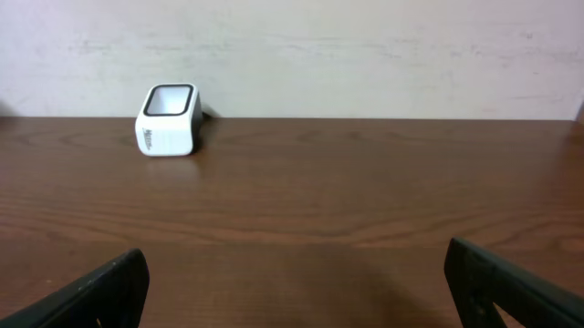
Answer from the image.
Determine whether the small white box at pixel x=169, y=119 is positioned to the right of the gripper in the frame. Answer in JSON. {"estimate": false}
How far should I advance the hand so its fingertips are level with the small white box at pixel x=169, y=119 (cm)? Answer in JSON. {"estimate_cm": 36.9}
